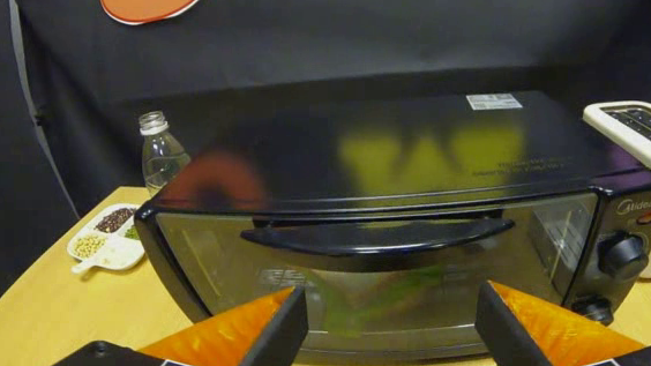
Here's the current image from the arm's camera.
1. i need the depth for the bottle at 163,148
About 0.364 meters
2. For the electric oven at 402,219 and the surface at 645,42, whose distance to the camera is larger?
The surface at 645,42
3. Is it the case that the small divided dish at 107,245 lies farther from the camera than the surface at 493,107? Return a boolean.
True
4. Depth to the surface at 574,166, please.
About 0.168 meters
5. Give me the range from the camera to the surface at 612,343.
About 0.076 meters
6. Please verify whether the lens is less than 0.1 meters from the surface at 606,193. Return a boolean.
False
